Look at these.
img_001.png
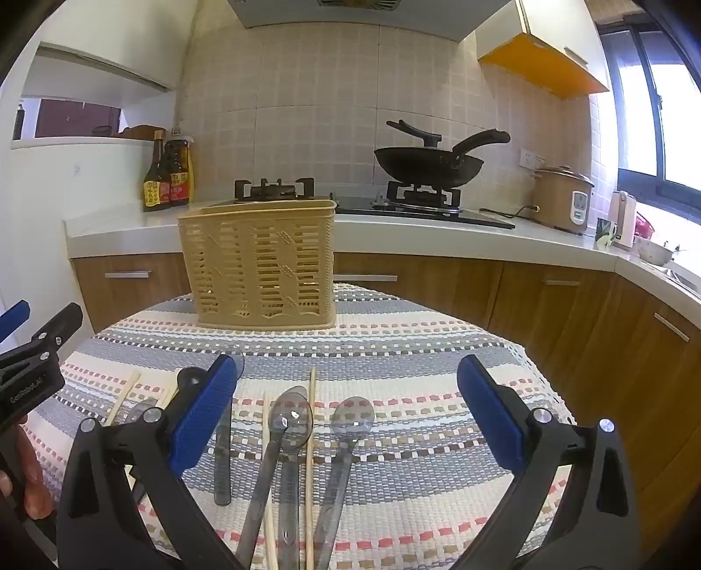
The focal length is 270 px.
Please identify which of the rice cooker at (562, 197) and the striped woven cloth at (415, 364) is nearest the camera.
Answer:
The striped woven cloth
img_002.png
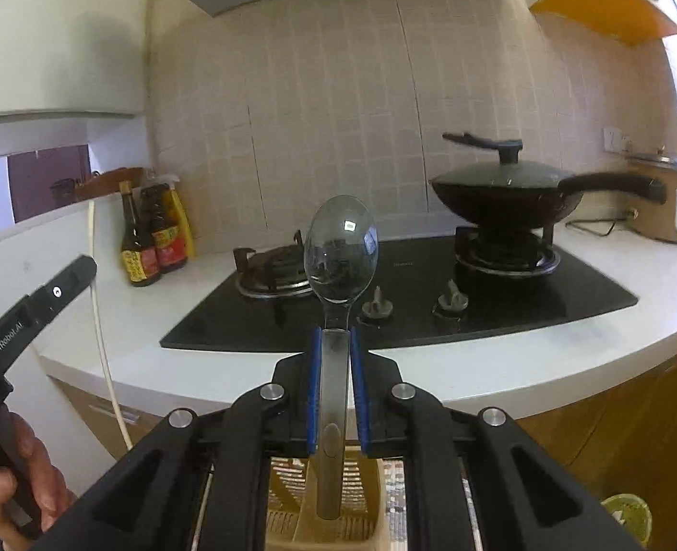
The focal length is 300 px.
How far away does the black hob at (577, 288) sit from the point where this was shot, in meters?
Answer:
Approximately 0.346m
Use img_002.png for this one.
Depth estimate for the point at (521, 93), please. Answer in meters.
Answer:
Approximately 0.592m
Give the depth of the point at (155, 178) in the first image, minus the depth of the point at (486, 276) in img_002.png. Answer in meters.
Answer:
0.201m
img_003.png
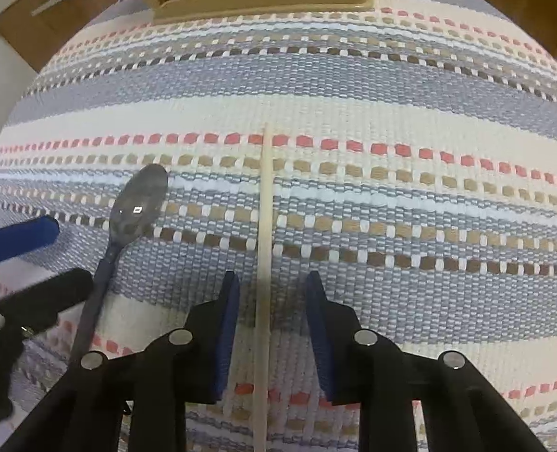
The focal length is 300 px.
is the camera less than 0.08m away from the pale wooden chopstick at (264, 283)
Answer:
No
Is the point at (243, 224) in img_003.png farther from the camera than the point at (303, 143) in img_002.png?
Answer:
No
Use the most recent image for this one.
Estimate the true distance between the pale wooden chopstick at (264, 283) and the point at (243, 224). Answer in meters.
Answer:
Approximately 0.031m
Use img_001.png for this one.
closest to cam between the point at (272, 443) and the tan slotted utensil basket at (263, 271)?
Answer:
The point at (272, 443)
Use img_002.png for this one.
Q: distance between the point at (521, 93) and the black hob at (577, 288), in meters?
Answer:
Approximately 0.600m
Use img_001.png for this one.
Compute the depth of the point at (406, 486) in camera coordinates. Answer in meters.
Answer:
Approximately 0.145m
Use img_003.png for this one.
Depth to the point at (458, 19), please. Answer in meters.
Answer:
Approximately 0.158m
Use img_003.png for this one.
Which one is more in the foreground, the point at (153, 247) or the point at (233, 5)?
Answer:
The point at (153, 247)
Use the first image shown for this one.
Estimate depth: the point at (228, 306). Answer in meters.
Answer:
Approximately 0.305m
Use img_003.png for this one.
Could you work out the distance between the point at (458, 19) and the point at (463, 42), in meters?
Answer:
Approximately 0.031m
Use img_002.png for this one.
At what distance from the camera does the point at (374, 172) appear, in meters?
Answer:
Approximately 0.735m
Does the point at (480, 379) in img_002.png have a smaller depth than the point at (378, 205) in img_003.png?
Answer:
No
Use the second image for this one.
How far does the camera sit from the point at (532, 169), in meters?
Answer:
Approximately 0.396m
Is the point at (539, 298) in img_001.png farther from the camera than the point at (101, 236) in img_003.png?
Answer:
Yes
